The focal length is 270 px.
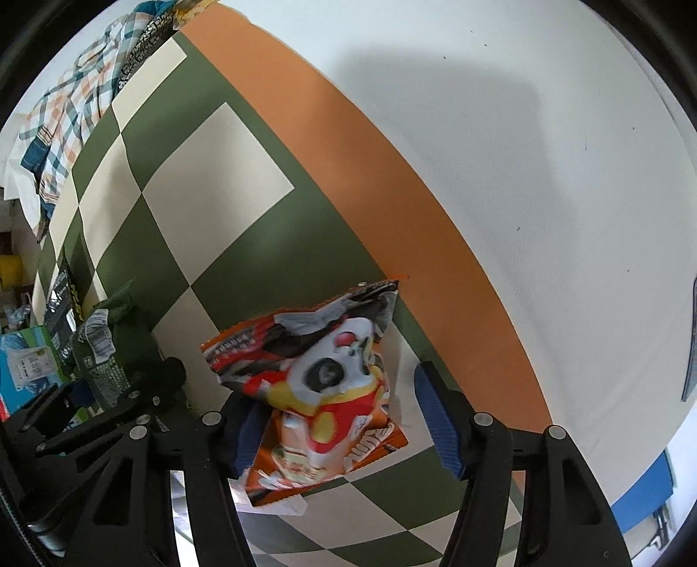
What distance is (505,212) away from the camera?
10.0 cm

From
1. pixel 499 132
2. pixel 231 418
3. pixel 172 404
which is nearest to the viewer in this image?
pixel 231 418

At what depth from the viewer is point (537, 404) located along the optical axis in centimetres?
11.1

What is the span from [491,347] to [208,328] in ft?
0.456

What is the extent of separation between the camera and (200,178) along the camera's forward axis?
114 millimetres

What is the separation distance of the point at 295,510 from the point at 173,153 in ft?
0.759

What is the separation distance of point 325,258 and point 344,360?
0.160 ft

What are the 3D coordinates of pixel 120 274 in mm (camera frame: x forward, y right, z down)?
(130, -148, -14)

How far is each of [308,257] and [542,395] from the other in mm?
141

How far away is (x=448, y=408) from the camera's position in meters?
0.080

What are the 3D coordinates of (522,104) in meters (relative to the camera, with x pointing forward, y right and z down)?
(0.089, 0.090, -0.098)

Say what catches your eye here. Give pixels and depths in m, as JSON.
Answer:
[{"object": "white wall", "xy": [522, 130], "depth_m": 0.092}]

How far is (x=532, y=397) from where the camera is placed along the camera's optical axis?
11.1 cm

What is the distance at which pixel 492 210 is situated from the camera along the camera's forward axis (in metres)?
0.101

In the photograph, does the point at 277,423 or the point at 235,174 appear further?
the point at 235,174

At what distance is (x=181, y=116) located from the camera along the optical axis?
10.9 cm

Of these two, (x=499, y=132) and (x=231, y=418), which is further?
(x=499, y=132)

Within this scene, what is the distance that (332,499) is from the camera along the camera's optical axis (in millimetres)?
135
